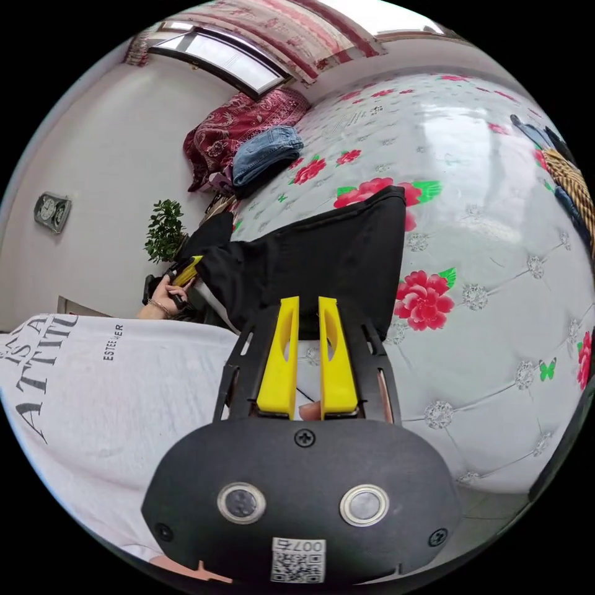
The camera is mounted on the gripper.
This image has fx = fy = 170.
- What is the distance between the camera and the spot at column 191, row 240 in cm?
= 89.4
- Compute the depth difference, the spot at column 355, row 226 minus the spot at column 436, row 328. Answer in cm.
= 13.2
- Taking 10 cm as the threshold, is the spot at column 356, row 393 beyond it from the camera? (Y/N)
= N
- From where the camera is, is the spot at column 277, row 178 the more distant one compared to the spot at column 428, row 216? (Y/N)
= Y
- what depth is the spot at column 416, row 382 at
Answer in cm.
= 18.4
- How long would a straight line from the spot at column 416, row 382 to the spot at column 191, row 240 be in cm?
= 117.4
